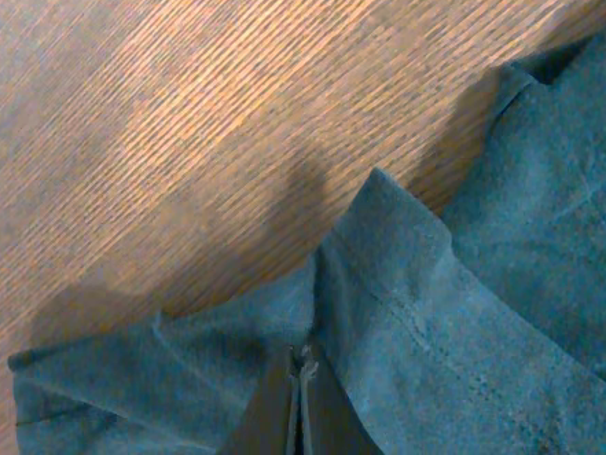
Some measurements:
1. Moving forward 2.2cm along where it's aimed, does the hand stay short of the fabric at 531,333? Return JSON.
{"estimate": true}
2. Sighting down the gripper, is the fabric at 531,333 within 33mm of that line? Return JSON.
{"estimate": false}
